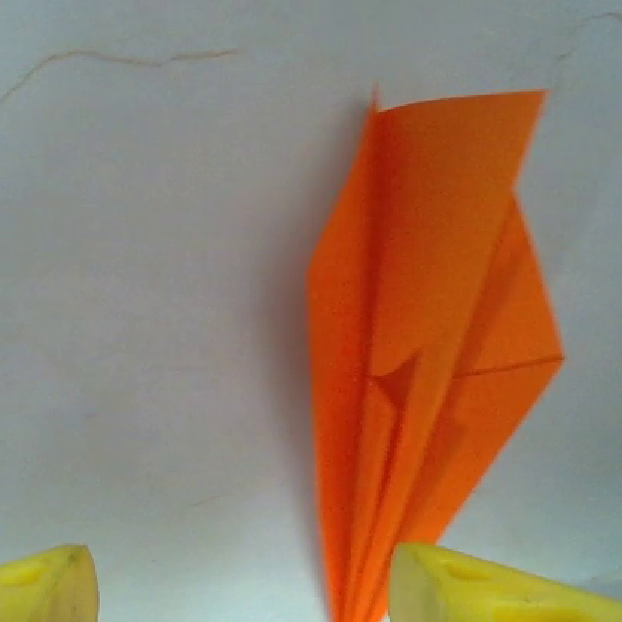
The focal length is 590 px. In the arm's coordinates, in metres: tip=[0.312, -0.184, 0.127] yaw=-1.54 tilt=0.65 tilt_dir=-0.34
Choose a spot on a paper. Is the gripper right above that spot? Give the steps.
Paper: at (435, 342)
Spot straight below the gripper: (155, 507)
Offset right in the image ≈ 0.083 m
Offset up in the image ≈ 0.052 m
Image right, in the arm's axes = (cos(yaw), sin(yaw)) = (cos(-1.54), sin(-1.54)) = (0.031, -1.000)
Image up, in the arm's axes = (-sin(yaw), cos(yaw)) = (1.000, 0.031)
Move = offset right × image right + offset up × image up = 0.083 × (0.031, -1.000) + 0.052 × (1.000, 0.031) = (0.055, -0.081) m
Target = tip + move = (0.312, -0.184) + (0.055, -0.081) = (0.367, -0.265) m
Length of the move = √(0.055² + (-0.081)²) = 0.098 m
Lined up (within 0.02 m)? 0.098 ≥ 0.02, so no
